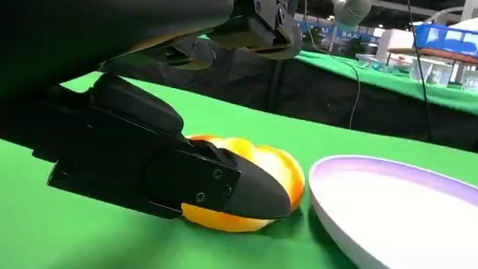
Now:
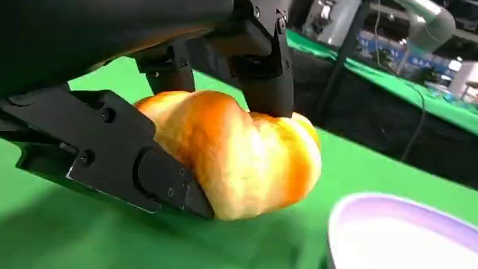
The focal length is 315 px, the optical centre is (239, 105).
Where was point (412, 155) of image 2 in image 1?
[356, 121]
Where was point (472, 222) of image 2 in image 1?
[406, 163]
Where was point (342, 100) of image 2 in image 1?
[290, 85]
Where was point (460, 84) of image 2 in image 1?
[384, 50]
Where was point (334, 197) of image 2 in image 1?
[305, 166]
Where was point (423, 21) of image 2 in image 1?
[344, 1]
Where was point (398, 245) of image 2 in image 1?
[357, 188]
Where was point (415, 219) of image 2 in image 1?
[366, 167]
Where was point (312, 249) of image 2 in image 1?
[300, 204]
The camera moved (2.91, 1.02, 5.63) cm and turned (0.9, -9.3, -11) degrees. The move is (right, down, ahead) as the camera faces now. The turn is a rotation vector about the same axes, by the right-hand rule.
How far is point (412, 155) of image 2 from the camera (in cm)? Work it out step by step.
Match in image 1: (356, 121)
Lens distortion: small
Without the rotation = (356, 121) rotated by (-0.9, 9.3, 11) degrees = (412, 156)
Shift in y = 156 - 155 = 1 px, too small to triangulate
Depth by eye ≈ 76.0 cm
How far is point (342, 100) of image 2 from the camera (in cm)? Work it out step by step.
Match in image 1: (290, 85)
Lens distortion: small
Without the rotation = (290, 85) rotated by (-0.9, 9.3, 11) degrees = (347, 105)
Shift in x = 347 - 342 = 5 px, too small to triangulate
Depth by eye ≈ 79.9 cm
